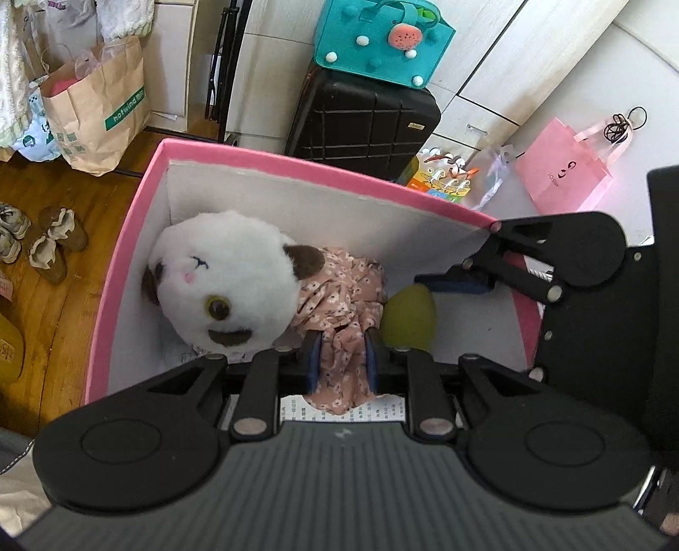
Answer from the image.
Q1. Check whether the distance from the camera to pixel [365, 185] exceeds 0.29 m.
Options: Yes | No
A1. No

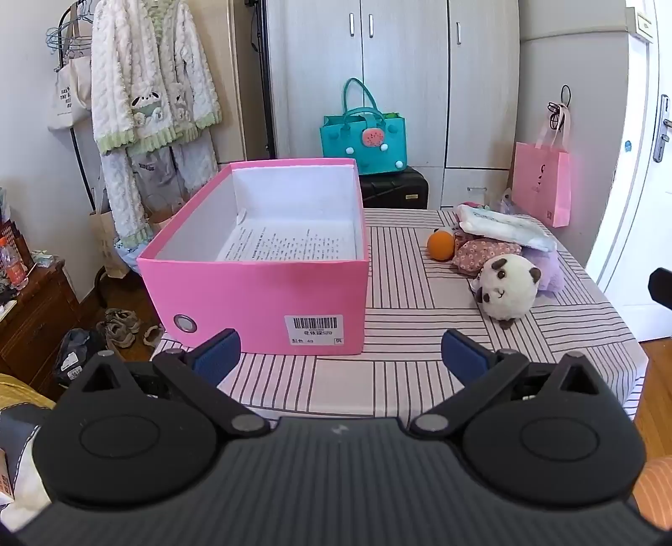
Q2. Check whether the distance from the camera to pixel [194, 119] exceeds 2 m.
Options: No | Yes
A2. No

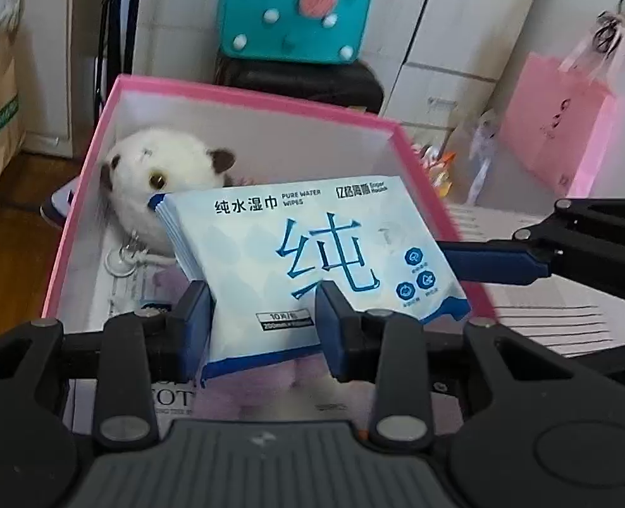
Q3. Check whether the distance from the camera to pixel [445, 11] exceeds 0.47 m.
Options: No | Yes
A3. Yes

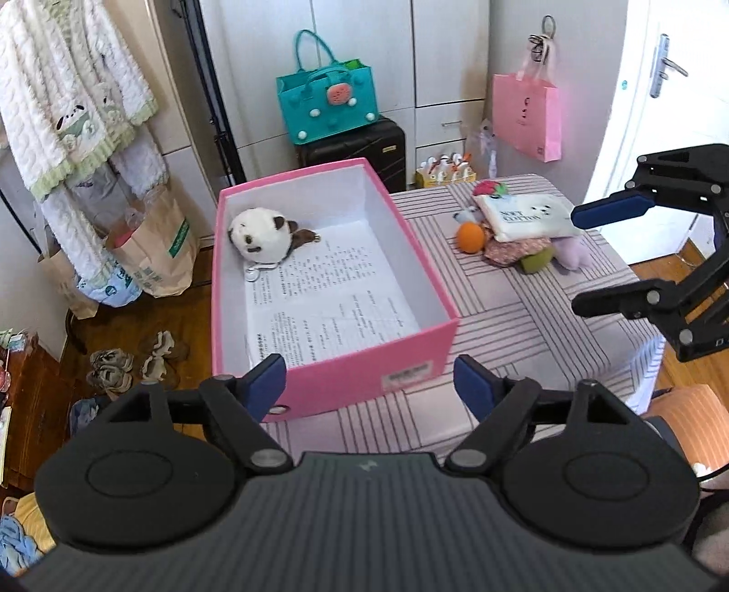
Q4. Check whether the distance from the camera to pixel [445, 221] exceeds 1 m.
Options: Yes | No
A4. No

